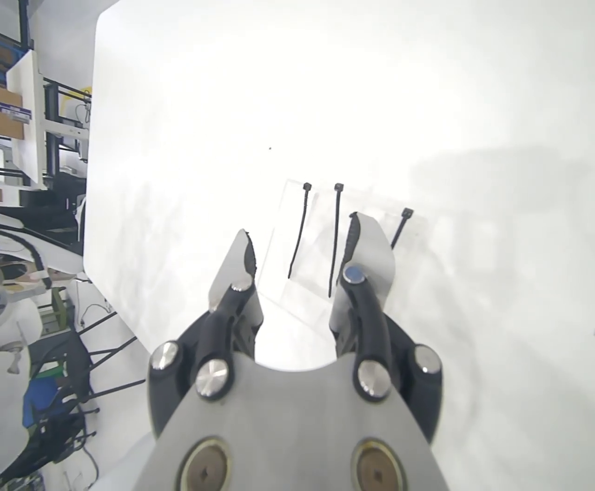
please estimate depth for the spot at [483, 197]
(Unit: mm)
About 125 mm from the camera.
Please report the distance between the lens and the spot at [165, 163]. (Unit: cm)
Close to 31.2 cm.
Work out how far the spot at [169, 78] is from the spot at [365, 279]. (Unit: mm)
~383 mm
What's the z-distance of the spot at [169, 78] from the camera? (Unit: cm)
The camera is 29.1 cm from the spot at [169, 78].
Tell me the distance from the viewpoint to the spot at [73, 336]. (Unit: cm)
187.4 cm from the camera.
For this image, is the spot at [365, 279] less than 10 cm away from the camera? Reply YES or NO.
YES
